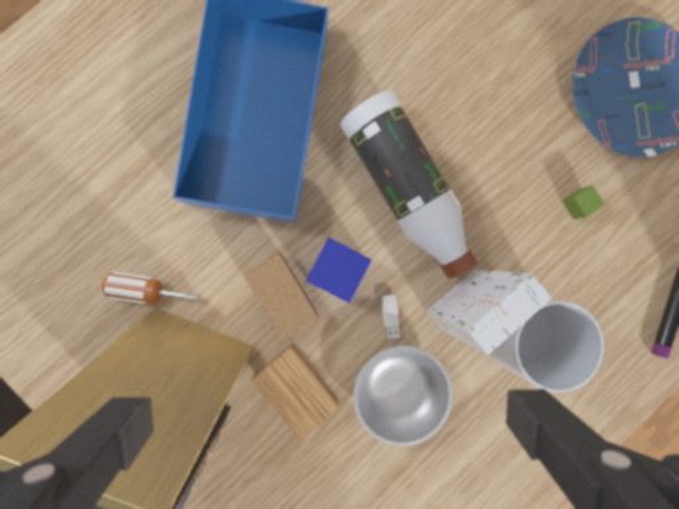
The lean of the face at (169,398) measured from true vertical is 18°.
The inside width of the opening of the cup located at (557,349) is 67 millimetres.
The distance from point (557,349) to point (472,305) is 127 millimetres.
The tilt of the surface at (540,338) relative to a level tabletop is 0°.
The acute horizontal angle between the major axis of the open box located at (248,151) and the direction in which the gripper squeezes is 80°.
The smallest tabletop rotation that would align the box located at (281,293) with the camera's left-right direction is 59°.
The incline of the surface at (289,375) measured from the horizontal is 0°.
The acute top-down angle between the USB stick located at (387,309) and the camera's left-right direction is 83°.
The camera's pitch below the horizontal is 87°.
